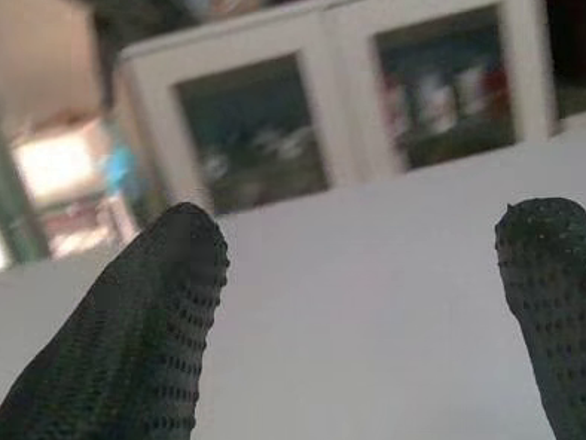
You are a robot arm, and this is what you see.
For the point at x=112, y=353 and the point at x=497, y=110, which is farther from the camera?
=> point at x=497, y=110
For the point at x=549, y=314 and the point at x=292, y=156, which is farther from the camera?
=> point at x=292, y=156
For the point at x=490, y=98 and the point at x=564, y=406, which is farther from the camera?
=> point at x=490, y=98
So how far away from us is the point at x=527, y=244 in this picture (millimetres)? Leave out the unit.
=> 92
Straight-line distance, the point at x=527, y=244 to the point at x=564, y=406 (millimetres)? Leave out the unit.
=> 24
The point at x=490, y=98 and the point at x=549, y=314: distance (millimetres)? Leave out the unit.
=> 1074
